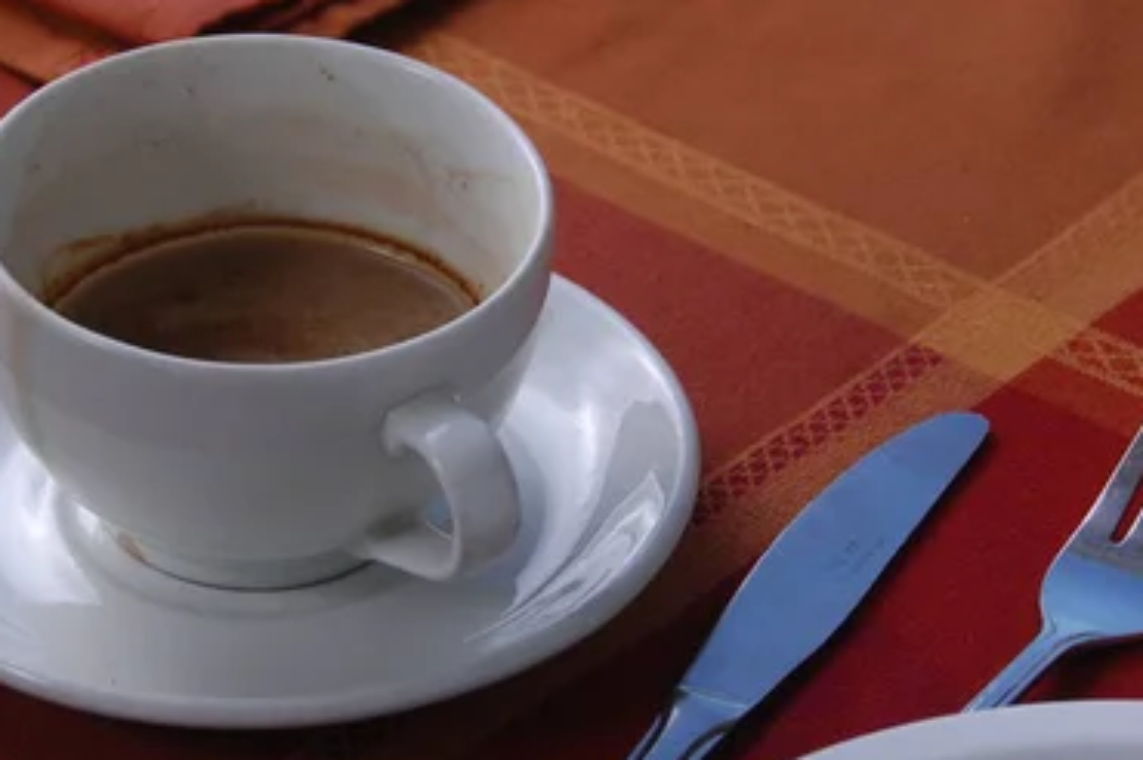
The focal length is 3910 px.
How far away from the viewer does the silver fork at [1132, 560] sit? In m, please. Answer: Somewhere near 0.655 m.
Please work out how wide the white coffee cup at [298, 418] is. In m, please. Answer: Somewhere near 0.103 m.
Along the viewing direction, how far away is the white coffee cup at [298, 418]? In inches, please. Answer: Roughly 23.4 in.
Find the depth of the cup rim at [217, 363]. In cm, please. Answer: Estimated at 61.4 cm.
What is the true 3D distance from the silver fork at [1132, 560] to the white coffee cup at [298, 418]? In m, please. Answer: approx 0.153 m
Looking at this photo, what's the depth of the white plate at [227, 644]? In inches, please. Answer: 24.5 in.
